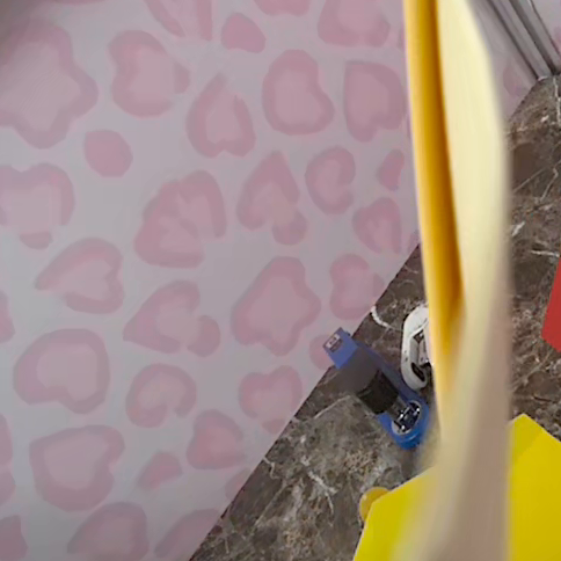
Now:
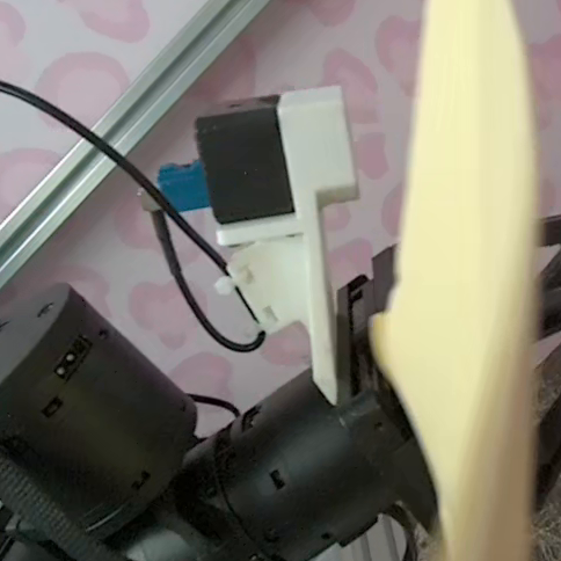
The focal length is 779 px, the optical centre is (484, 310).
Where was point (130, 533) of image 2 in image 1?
moved
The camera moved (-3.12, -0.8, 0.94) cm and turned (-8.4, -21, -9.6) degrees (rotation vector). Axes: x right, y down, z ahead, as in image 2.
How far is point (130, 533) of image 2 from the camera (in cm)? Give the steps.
Match in image 1: it moved, so can't triangulate
Estimated depth ~ 26.0 cm
